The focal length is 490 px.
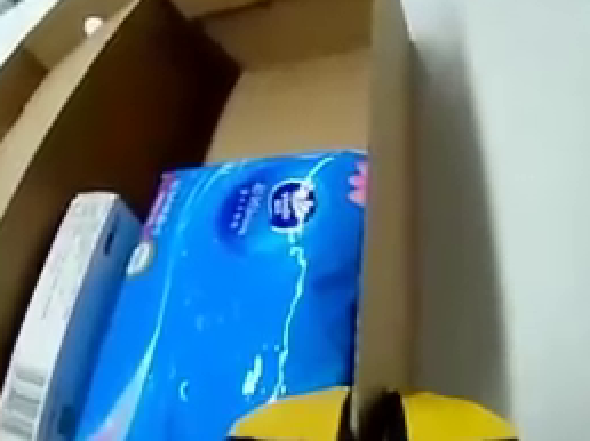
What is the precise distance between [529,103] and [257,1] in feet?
0.591

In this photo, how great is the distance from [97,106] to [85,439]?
0.164m

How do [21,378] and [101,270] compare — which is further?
[101,270]

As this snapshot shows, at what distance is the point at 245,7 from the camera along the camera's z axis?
290mm

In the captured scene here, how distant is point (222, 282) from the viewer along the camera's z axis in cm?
15.7

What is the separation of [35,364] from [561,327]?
0.666 ft

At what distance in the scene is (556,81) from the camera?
0.778 feet

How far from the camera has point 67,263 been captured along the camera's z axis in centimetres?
18.3

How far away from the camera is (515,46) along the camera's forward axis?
10.40 inches

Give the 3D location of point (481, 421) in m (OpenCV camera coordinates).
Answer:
(0.036, 0.042, 0.086)

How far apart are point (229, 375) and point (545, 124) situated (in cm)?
19.8

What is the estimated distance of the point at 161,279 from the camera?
168 millimetres

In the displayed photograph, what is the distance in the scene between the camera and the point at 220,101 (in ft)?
1.063

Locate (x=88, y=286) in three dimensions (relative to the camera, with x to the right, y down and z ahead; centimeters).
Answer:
(-8.2, 2.7, 17.7)

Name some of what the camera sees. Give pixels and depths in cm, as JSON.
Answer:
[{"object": "shoe box", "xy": [168, 119], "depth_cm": 28.7}, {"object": "soft blue pack", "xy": [243, 314], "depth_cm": 14.7}, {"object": "white worktop", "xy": [556, 245], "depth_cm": 18.5}, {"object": "slim white-and-blue carton", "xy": [65, 323], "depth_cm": 16.5}]

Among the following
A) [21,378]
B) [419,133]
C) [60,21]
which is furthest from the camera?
[60,21]

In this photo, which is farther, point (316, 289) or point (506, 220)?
point (506, 220)

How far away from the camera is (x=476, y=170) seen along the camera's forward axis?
0.223 meters
